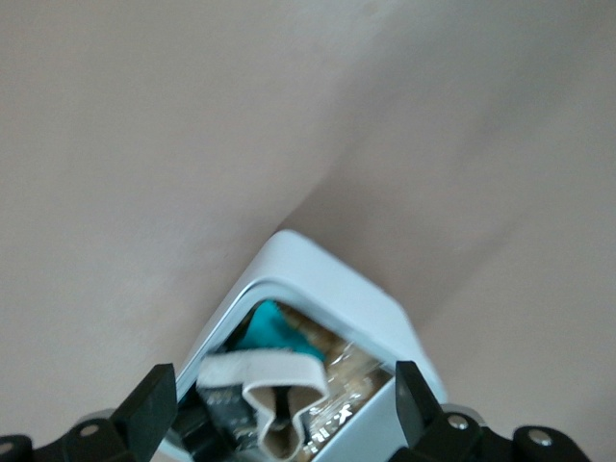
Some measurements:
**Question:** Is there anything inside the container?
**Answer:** Yes, there are several items inside it.

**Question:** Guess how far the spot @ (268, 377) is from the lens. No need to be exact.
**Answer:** 10 inches.

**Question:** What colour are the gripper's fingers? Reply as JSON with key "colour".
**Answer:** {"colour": "black"}

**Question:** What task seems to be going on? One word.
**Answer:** Grasping

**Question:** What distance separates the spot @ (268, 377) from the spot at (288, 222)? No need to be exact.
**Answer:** 5 inches.

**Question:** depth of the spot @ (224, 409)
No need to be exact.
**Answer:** 10 inches.

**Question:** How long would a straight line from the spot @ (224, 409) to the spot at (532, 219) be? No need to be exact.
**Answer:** 12 inches.

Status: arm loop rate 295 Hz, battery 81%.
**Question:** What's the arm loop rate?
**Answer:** 295 Hz

